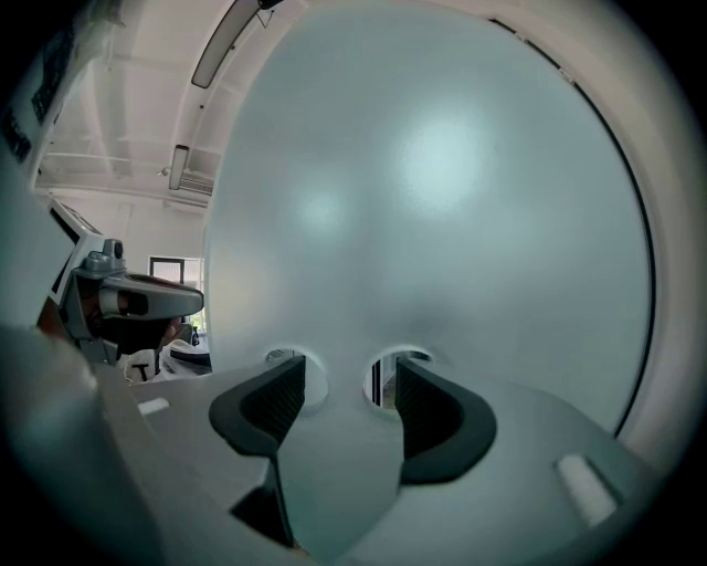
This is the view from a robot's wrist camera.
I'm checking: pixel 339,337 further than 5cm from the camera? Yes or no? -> yes
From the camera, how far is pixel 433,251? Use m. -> 0.084m
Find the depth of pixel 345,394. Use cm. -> 8.9cm
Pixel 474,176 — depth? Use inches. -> 3.2in
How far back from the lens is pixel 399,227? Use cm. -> 8.7cm
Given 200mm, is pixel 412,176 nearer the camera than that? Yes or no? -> yes
